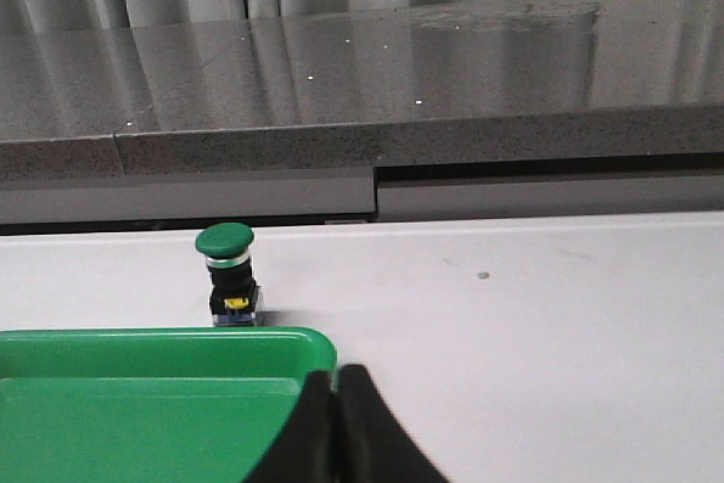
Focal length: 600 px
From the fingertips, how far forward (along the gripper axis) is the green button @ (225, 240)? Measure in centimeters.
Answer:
Roughly 26.6 centimeters
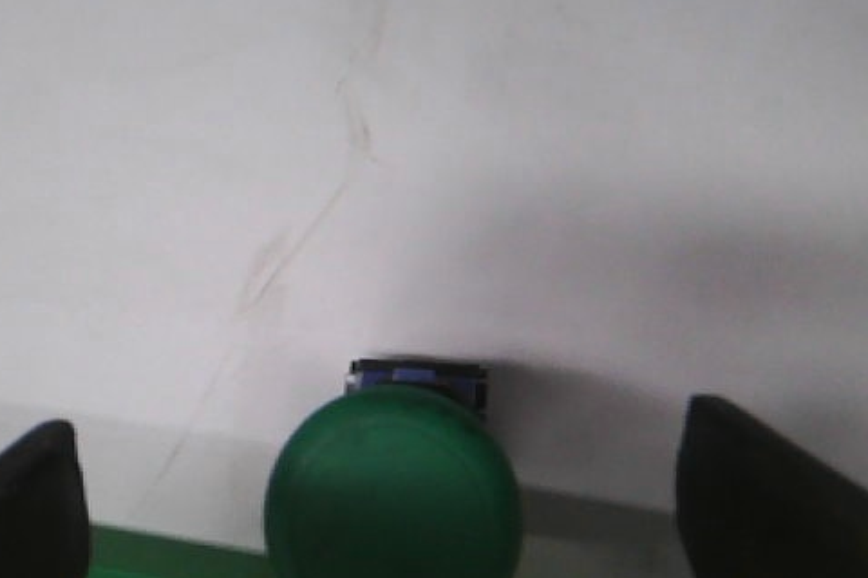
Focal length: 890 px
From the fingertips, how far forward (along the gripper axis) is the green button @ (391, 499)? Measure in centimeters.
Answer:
Roughly 1.3 centimeters
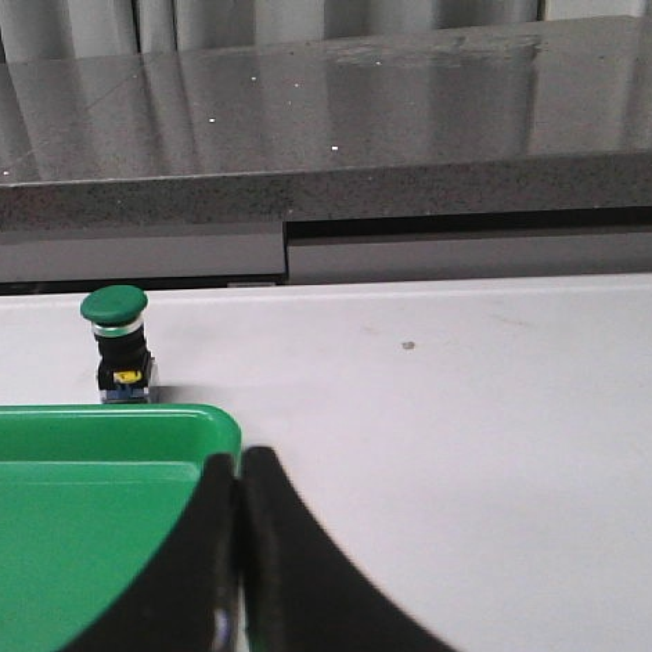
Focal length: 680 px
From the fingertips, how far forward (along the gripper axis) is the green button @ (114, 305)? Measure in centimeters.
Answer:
Roughly 26.7 centimeters
